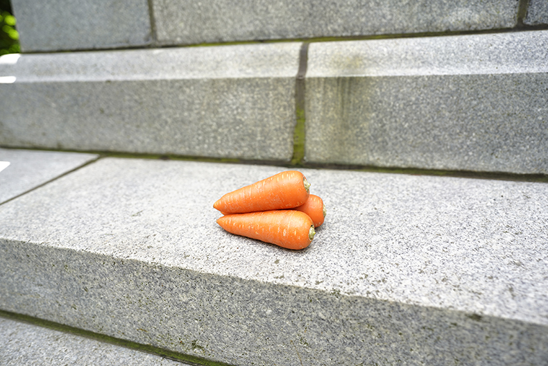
- the carrot at (272, 227) real-world length: 160 millimeters
- estimated width of the carrot at (272, 227): 52 millimeters
- depth of the carrot at (272, 227): 596 millimeters
